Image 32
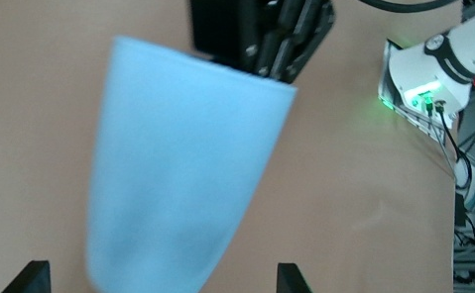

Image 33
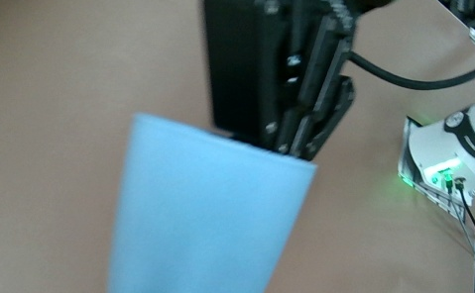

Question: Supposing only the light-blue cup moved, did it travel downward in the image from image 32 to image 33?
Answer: yes

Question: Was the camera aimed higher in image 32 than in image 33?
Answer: no

